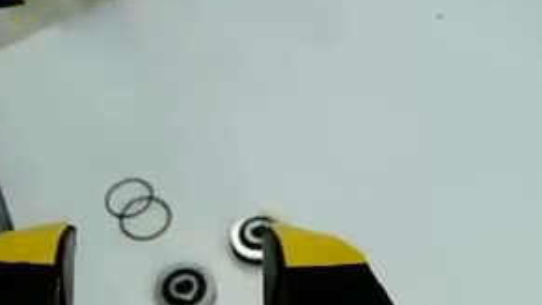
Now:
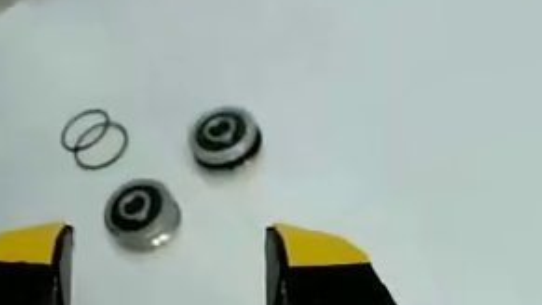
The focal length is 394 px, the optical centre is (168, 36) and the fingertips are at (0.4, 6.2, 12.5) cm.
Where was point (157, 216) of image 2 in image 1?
[200, 299]
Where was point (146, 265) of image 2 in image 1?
out of view
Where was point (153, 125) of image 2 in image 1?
[195, 208]
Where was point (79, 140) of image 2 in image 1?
[124, 208]
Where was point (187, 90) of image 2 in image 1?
[224, 169]
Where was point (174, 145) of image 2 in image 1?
[215, 235]
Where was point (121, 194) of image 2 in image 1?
[171, 274]
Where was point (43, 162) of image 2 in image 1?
[86, 220]
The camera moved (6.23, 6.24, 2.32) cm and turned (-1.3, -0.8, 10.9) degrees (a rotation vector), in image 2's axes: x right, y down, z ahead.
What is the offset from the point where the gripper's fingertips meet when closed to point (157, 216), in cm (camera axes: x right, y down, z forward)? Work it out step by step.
Same point in image 1: (200, 299)
Lens distortion: too large to triangulate
Depth by eye ≈ 19.3 cm
Right of the camera ≈ -0.6 cm
Down from the camera ≈ 9.5 cm
Offset = (right, down, depth) - fingertips = (-0.6, 9.5, 19.3) - (0.4, 6.2, 12.5) = (-1.0, 3.3, 6.8) cm
If I closed now, would that point be between the fingertips? no
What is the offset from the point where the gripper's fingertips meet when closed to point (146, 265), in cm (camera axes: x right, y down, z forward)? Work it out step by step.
Same point in image 1: out of view, so can't triangulate
Depth by eye ≈ 18.9 cm
Right of the camera ≈ -1.2 cm
Down from the camera ≈ 12.5 cm
Offset = (right, down, depth) - fingertips = (-1.2, 12.5, 18.9) - (0.4, 6.2, 12.5) = (-1.6, 6.3, 6.4) cm
If I closed now, would that point be between the fingertips? no
